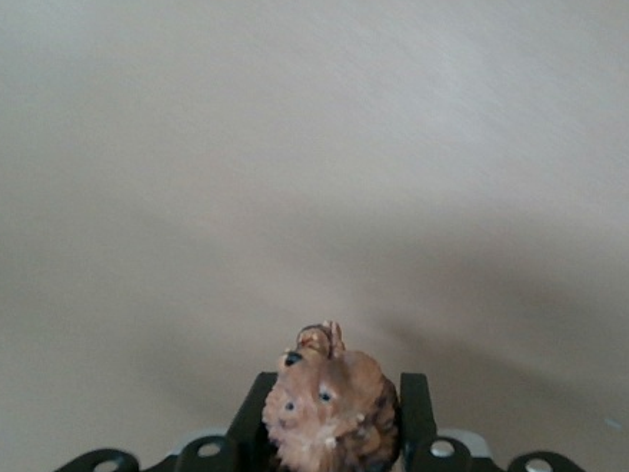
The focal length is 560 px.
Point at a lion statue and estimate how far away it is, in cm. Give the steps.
Position in the image: (330, 412)
Edge pixels: (266, 427), (399, 427)
Size in pixels = 399 - 266 = 133 px
Physical size ≈ 3.1 cm
Depth = focal length × physical size / size in pixels = 560 × 3.1 / 133 = 13.1 cm
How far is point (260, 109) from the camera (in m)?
0.264
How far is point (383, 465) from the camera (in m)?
0.127
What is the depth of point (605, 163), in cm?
23.5
